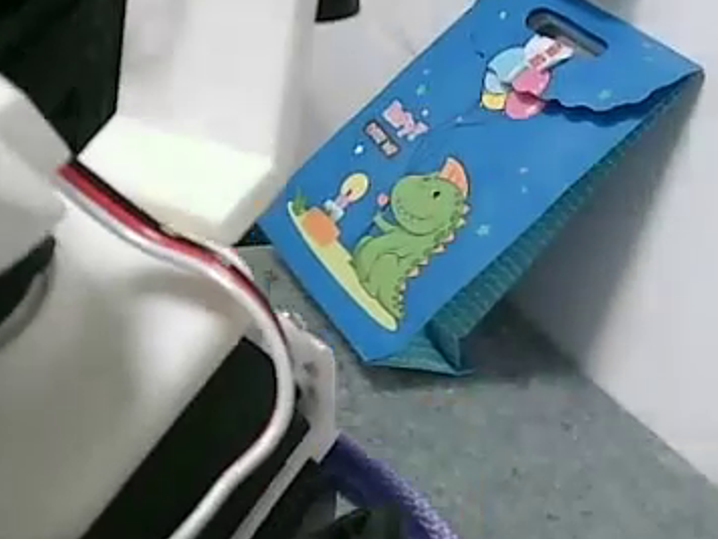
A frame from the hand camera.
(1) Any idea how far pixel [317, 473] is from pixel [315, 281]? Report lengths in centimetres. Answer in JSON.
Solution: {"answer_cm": 40.0}
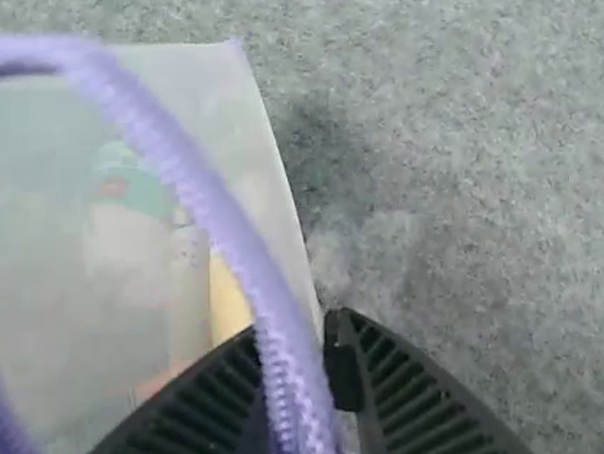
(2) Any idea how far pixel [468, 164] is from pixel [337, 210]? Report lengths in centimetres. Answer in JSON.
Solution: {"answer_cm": 7.1}
